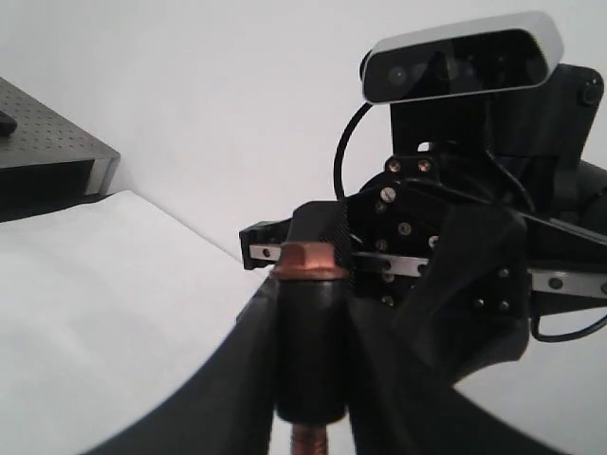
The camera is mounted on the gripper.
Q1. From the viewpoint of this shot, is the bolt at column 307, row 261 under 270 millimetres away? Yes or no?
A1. Yes.

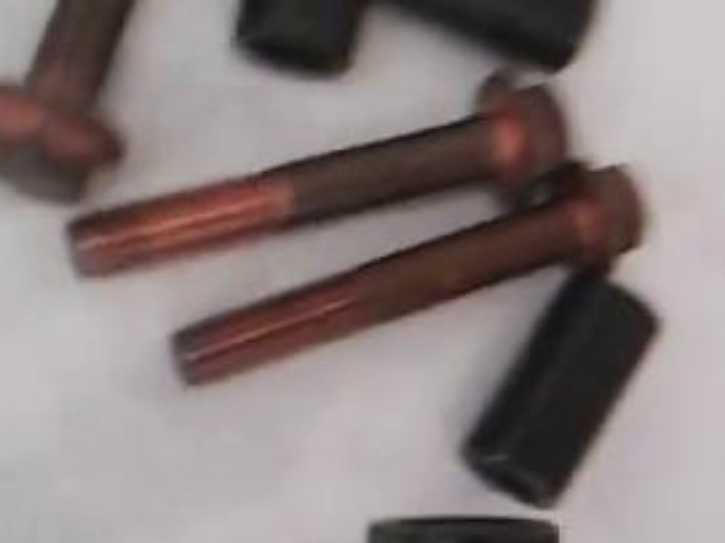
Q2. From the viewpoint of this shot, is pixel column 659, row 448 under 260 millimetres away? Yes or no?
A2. Yes.

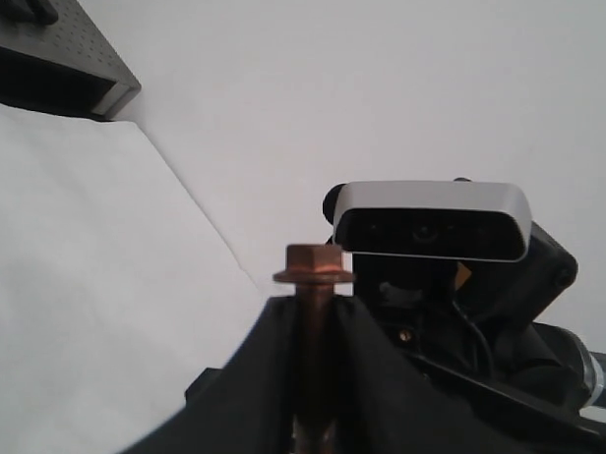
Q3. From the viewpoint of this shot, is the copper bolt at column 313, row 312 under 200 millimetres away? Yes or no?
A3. Yes.

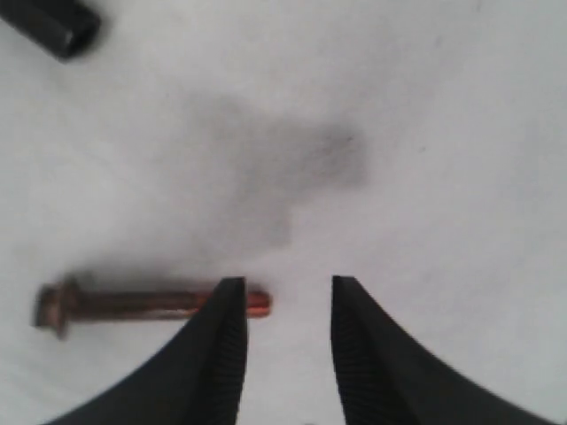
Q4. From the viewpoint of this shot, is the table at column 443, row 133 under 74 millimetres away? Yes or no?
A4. No.

